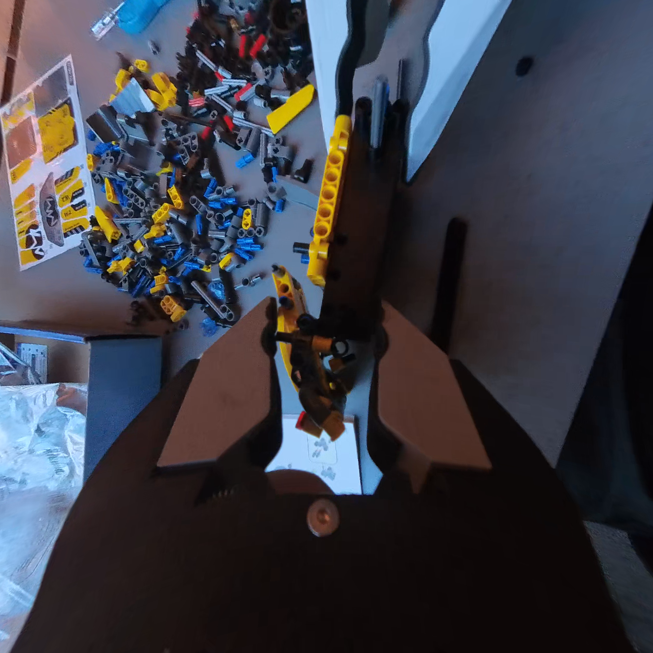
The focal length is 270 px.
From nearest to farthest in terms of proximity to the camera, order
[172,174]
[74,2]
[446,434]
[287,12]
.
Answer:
[446,434] → [287,12] → [172,174] → [74,2]

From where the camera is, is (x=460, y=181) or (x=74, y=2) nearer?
(x=460, y=181)

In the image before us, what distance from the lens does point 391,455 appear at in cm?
7.0

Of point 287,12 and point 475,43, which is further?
point 287,12

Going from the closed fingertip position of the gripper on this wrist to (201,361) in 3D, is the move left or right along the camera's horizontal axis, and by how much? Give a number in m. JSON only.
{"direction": "left", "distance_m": 0.041}

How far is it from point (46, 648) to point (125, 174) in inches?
11.76

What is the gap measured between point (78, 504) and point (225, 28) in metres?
0.315

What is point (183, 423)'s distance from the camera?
71mm

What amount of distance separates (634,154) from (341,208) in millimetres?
157

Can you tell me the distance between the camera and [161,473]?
61 mm

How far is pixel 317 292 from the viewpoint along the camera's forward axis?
0.197 metres

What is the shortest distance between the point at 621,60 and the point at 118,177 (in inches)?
14.03

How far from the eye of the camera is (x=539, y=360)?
0.508 feet

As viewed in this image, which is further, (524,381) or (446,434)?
(524,381)

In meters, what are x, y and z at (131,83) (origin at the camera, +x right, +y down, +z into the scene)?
(-0.164, -0.204, 0.230)

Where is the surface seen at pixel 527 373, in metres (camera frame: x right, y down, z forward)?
(0.115, 0.027, 0.157)

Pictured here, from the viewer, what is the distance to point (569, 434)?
0.219 meters

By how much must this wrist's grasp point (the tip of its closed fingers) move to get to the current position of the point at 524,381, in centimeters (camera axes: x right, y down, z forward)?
(11.4, 4.7, 0.5)

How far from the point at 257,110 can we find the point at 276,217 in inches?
3.39

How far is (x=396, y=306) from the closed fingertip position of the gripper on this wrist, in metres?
0.054

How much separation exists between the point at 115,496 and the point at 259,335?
59 mm

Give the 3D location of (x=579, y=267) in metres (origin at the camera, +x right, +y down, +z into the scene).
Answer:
(0.138, -0.032, 0.149)

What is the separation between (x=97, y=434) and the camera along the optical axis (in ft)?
0.611

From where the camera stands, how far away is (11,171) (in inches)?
12.17

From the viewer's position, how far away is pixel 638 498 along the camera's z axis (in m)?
0.205

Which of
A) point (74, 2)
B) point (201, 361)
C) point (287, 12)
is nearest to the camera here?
point (201, 361)

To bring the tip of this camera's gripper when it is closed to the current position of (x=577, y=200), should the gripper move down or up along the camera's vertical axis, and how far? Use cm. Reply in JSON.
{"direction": "up", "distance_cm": 5.4}
